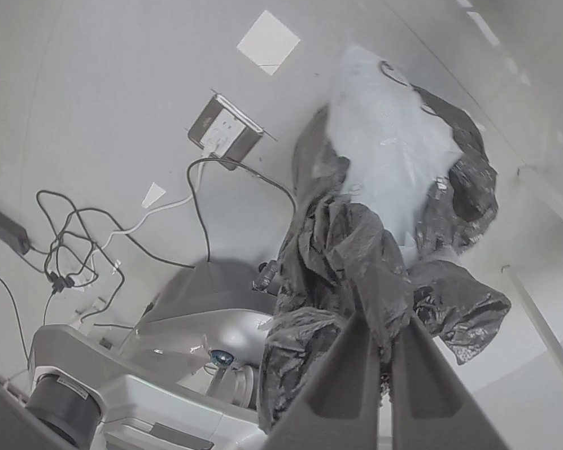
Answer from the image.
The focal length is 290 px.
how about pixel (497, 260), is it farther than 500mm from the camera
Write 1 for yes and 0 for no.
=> 1
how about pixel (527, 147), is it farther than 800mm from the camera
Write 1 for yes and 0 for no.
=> 0
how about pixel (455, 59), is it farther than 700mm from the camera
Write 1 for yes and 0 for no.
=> 0
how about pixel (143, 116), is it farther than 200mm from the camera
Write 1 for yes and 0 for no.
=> 1
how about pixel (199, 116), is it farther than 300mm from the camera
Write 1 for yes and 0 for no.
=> 1
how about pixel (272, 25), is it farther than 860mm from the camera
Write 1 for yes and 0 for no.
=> 0
